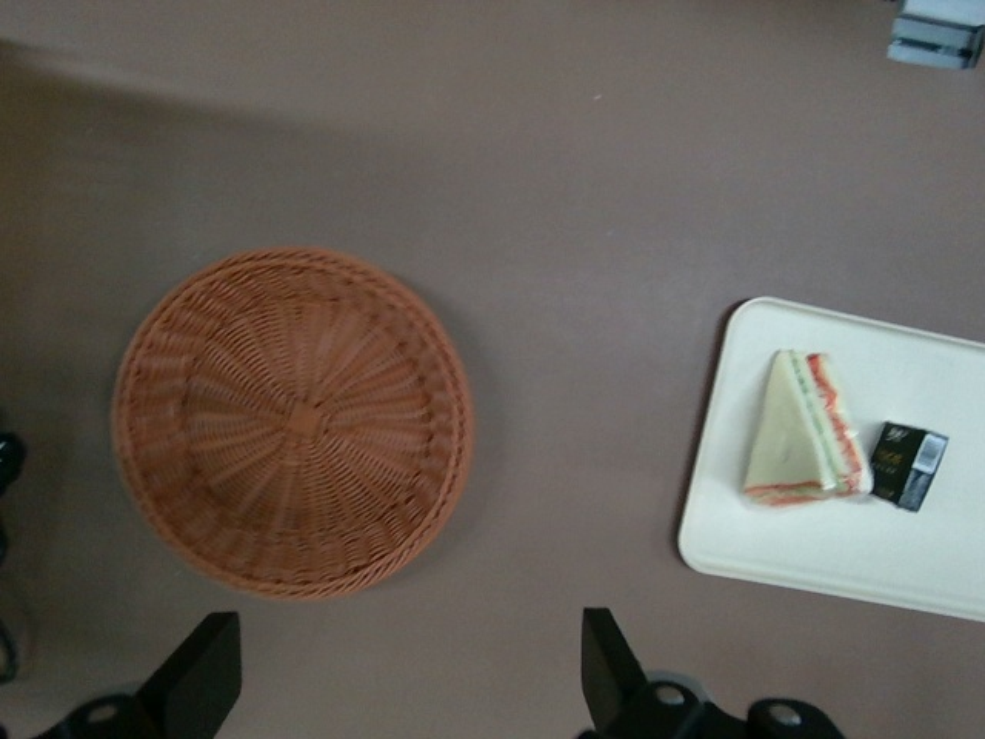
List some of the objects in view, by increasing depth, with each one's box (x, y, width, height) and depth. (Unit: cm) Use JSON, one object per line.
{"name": "sandwich wedge", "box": [745, 349, 128, 156], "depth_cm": 49.6}
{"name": "brown wicker basket", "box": [112, 248, 360, 351], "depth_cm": 52.8}
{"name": "small black box", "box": [871, 422, 77, 89], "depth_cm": 53.1}
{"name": "white rectangular tray", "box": [679, 297, 306, 323], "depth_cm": 59.0}

